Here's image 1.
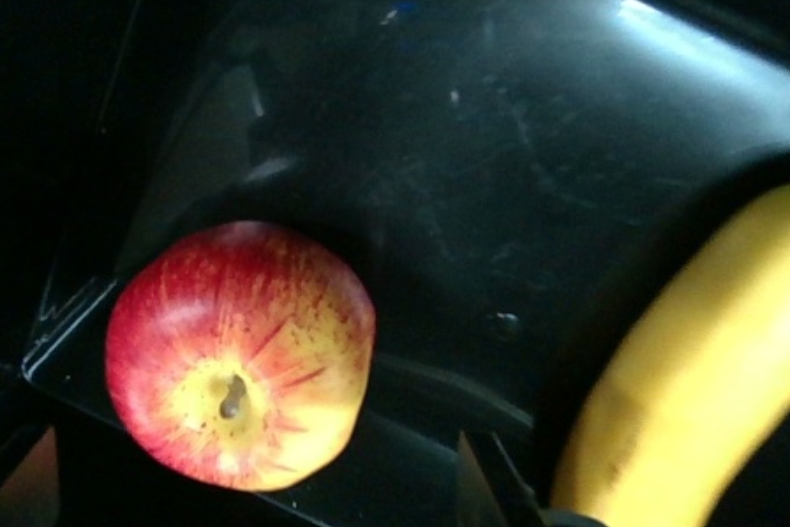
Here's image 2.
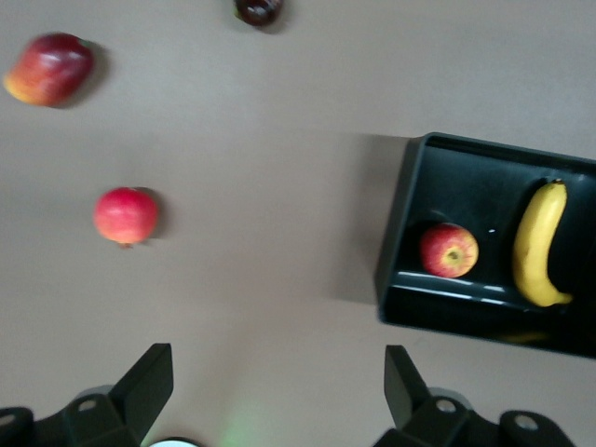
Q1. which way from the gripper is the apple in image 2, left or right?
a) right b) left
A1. a) right

